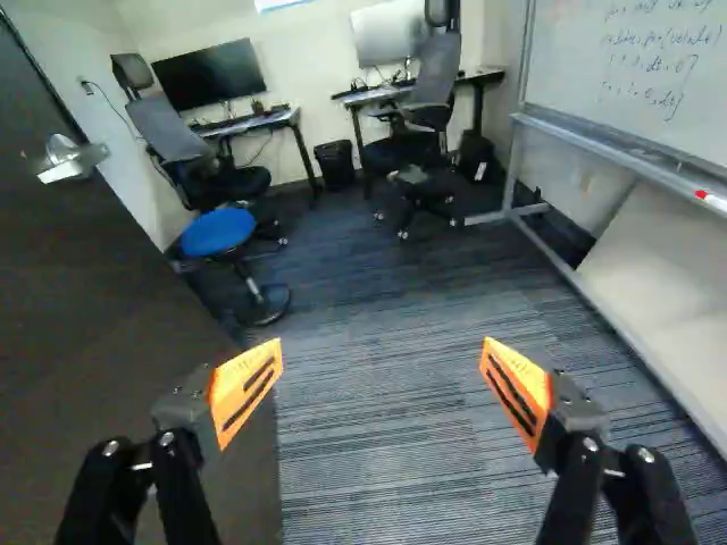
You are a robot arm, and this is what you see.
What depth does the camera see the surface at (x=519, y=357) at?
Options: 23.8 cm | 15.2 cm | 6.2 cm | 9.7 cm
15.2 cm
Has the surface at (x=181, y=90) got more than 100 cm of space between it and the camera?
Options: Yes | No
Yes
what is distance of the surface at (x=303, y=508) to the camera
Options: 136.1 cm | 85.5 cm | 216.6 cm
85.5 cm
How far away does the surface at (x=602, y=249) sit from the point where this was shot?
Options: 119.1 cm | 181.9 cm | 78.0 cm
119.1 cm
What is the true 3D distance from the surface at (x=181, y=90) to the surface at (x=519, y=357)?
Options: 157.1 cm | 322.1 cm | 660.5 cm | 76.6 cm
322.1 cm
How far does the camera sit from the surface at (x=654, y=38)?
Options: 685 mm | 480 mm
685 mm
